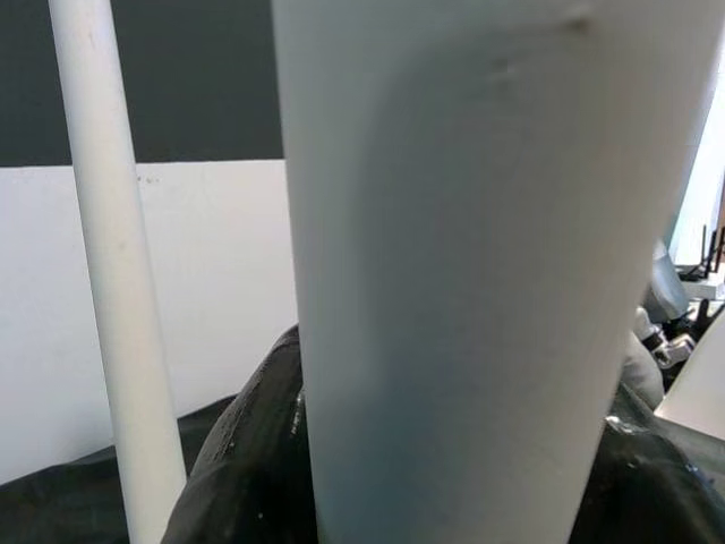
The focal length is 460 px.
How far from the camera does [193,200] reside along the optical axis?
1.862ft

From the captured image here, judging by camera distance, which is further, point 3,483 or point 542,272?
point 3,483

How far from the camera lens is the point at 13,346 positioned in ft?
1.53

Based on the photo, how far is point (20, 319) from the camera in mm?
467

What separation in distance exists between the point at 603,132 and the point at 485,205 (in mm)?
13

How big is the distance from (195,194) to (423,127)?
1.884 feet

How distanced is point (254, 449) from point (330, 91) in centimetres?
4.5

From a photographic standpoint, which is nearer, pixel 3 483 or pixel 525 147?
pixel 525 147

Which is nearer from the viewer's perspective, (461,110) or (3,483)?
(461,110)

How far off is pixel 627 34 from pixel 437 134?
0.060 feet

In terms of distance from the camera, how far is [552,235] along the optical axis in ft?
0.15

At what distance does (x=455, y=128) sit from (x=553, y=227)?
0.045 ft

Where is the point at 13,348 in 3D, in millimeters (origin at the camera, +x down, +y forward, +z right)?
(78, 467, -363)

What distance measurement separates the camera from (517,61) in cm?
4.1

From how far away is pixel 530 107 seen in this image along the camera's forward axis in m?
0.04

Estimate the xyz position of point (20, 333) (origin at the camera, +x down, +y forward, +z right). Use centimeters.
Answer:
(6.3, 47.0, -35.7)

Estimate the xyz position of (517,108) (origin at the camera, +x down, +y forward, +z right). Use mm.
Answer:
(-15, 42, 14)

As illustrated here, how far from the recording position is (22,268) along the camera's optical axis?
0.46 metres

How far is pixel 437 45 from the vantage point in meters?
0.04

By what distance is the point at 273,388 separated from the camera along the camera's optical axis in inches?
2.65
